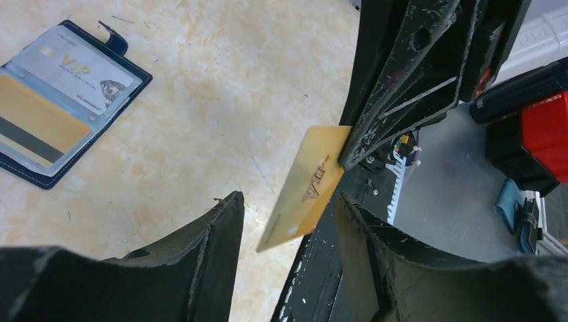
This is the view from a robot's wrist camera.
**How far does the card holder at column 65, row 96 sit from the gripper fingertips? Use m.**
About 0.27 metres

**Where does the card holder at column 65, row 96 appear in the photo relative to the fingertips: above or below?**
Above

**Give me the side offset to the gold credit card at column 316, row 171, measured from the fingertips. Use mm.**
15 millimetres right

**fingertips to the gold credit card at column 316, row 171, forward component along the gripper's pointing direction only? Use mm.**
About 18 millimetres

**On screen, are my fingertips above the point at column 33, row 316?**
Yes

